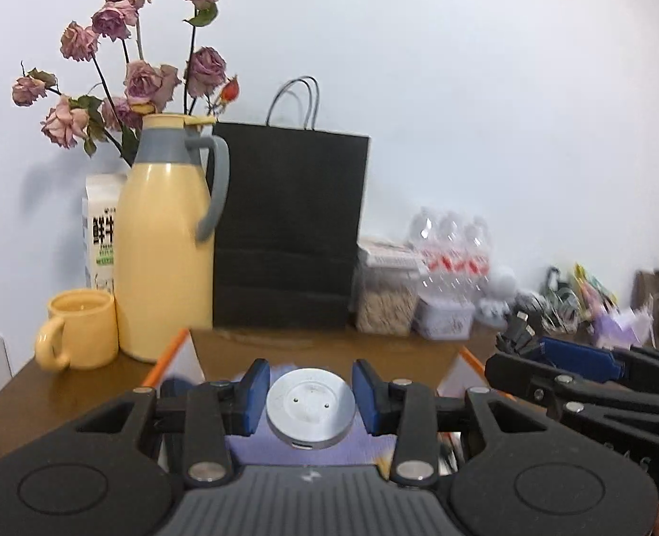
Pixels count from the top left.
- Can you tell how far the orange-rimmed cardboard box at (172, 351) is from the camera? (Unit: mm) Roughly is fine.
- about 313 mm
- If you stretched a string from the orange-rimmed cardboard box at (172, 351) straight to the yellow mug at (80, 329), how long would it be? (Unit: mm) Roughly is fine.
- about 152 mm
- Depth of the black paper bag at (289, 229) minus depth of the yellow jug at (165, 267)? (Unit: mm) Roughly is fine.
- about 167 mm
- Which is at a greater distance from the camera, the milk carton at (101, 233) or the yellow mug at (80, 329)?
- the milk carton
